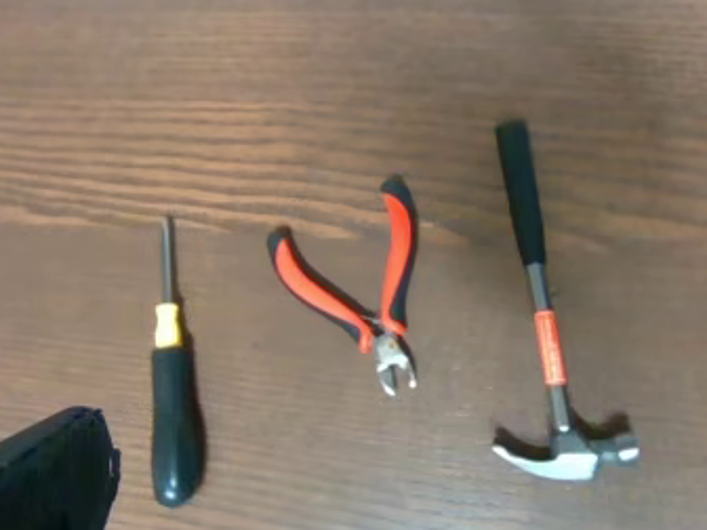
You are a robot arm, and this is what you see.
With depth held fixed, what translation aligns the gripper with the hammer? (Unit: m) right 0.055; down 0.169
Which way should I jog the tool to line it up with the screwdriver, left or right? left
distance from fingertips to the pliers? (Unit: m) Leave out the unit. 0.257
how far forward along the gripper's axis is the screwdriver relative to the finger tips
(Unit: m) Leave out the unit. 0.189
What is the remaining forward travel for the fingers to reach the hammer? (Unit: m) Leave out the unit. 0.160
